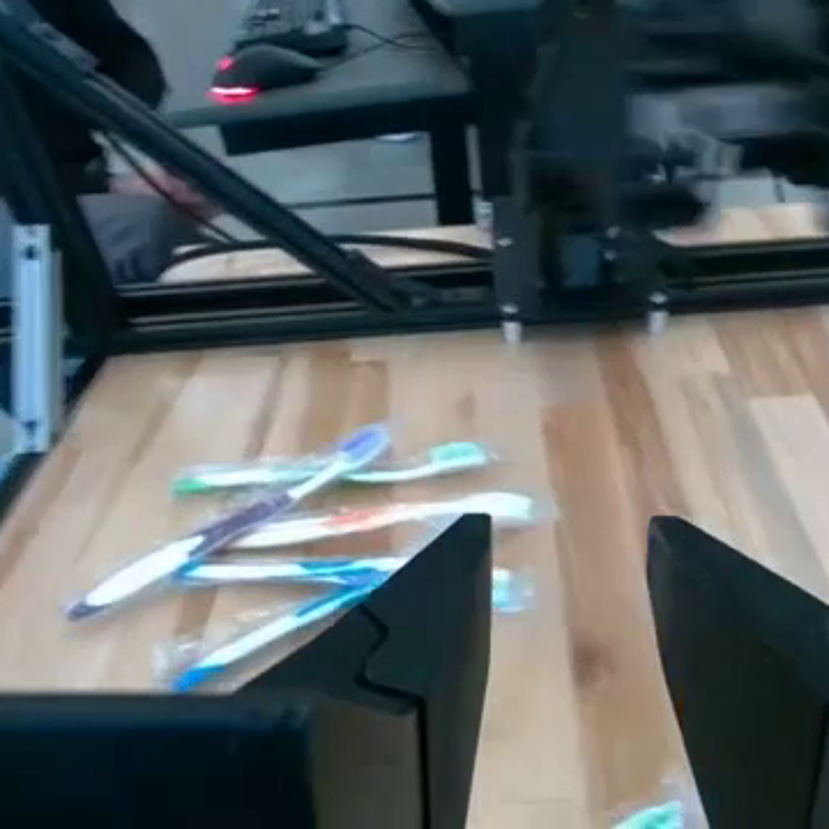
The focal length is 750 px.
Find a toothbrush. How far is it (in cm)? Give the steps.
Position in the image: (173, 556)
Edges: (70, 618), (388, 432)
Span in pixels = sqrt((388 - 70)^2 + (618 - 432)^2) = 368 px
True span ≈ 18.6 cm
Depth = focal length * true span / span in pixels = 750 * 18.6 / 368 = 37.9 cm
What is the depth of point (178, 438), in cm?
48.3
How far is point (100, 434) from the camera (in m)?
0.493
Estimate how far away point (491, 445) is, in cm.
46.2
